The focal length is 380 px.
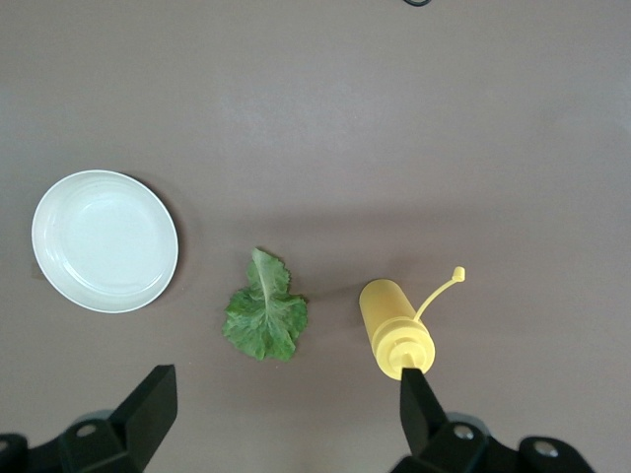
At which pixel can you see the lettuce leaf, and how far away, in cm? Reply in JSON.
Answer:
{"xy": [264, 320], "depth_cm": 54.2}

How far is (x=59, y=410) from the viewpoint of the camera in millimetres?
592

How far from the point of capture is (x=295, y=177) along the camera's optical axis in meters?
0.52

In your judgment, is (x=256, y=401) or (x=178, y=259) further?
(x=256, y=401)

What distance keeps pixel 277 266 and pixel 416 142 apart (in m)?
0.25

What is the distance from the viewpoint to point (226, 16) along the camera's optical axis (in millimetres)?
481

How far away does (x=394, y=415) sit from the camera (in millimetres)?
590

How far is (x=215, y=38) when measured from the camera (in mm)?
486

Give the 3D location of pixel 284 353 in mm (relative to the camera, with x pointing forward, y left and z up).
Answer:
(550, 48, -166)

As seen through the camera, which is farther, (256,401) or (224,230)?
(256,401)

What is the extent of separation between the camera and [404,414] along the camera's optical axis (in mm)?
141

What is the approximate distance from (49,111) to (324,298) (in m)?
0.45

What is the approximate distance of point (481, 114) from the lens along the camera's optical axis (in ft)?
1.65

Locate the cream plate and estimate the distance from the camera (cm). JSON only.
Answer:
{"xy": [104, 241], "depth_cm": 53.3}

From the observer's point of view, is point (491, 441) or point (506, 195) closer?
point (491, 441)

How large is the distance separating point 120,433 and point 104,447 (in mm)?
14

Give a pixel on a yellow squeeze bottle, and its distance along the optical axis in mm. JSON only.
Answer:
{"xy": [394, 335], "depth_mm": 390}

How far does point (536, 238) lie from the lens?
0.53 m

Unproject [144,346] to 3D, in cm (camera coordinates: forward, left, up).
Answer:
(57.1, 26.1, -16.3)

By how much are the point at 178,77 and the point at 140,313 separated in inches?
13.32
